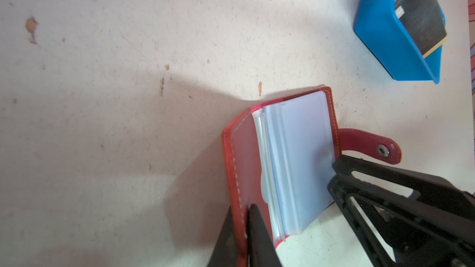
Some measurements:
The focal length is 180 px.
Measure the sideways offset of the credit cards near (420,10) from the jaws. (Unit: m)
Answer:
The TCP must translate sideways to align with the credit cards near (420,10), by 0.183 m to the right.
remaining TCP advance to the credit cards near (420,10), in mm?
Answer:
The gripper's remaining advance to be level with the credit cards near (420,10) is 145 mm.
